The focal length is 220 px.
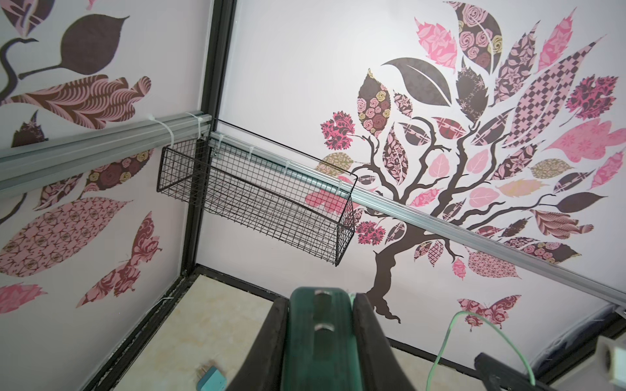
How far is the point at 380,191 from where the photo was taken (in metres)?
0.57

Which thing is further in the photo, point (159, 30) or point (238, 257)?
point (238, 257)

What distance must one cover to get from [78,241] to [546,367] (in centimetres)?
127.2

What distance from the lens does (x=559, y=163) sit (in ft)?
1.62

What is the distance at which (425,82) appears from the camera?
461 millimetres

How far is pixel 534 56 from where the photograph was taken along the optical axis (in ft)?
1.39

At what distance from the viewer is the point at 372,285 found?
27.48 inches

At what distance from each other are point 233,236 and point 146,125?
1.285 feet

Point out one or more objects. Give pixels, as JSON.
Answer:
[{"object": "dark green plug", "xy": [320, 338]}]

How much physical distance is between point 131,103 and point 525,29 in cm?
69.4

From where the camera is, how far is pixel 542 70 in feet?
1.42

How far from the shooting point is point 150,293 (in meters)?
0.57

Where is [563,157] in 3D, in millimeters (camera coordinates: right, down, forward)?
(553, -59, 489)

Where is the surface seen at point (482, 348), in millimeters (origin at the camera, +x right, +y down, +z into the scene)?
(561, 515, 742)

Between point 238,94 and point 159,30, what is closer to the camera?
point 159,30

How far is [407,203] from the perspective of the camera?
22.63 inches

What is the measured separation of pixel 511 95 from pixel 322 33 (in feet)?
1.34

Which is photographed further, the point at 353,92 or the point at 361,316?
the point at 353,92
